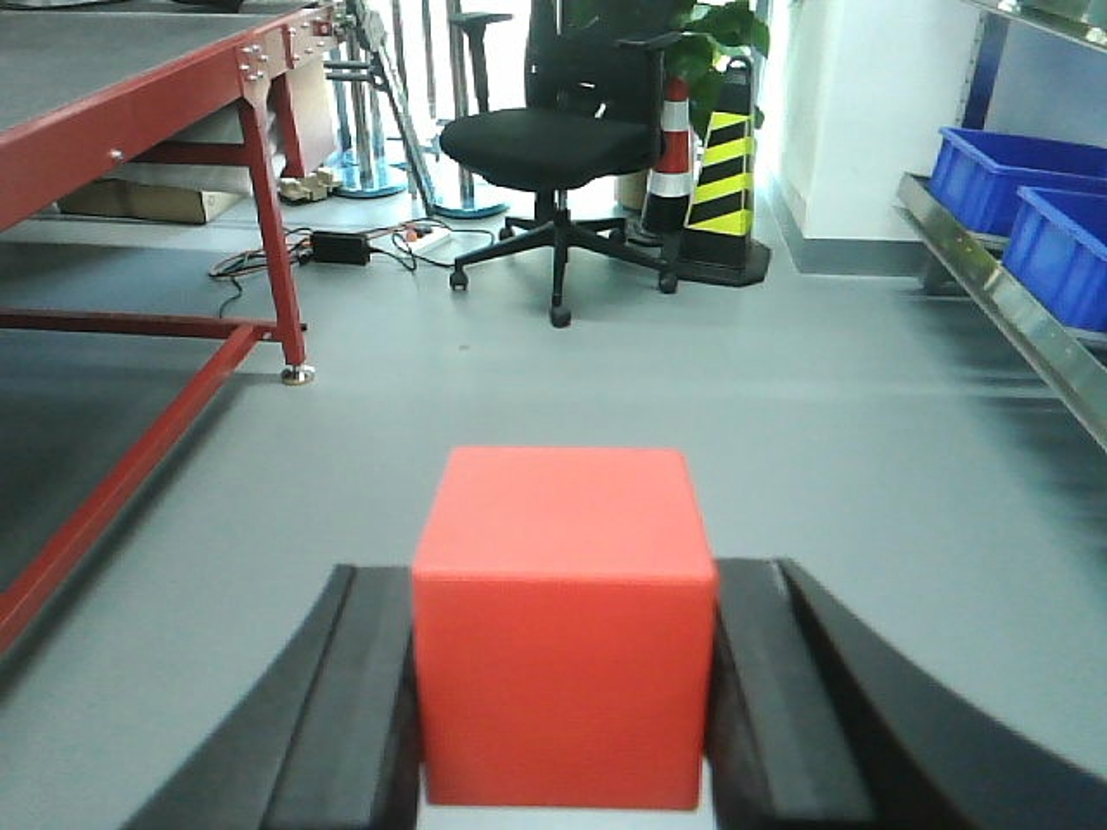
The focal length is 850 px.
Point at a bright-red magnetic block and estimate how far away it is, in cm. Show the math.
Location: (566, 578)
Edges: (416, 624), (712, 630)
Size in the image = √((712 - 416)² + (630 - 624)²) = 296 px
Actual size ≈ 3.2 cm
Depth = focal length · actual size / size in the image = 850 · 3.2 / 296 = 9.2 cm
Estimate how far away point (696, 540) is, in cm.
9.7
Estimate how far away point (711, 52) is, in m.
2.649
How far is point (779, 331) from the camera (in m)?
2.325
